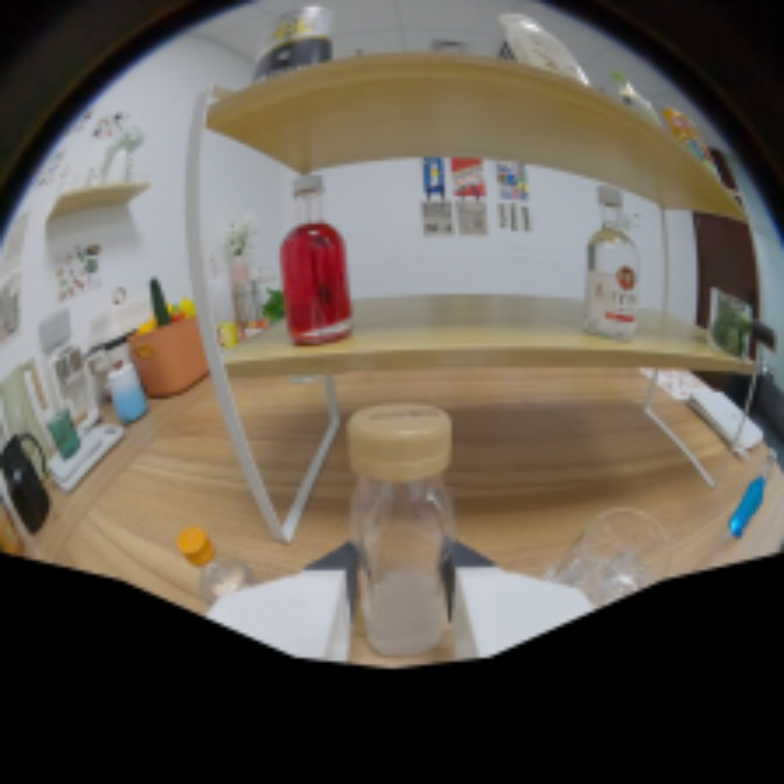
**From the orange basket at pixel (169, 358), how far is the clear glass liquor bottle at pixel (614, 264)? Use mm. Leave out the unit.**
692

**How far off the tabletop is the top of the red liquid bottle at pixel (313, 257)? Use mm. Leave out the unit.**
251

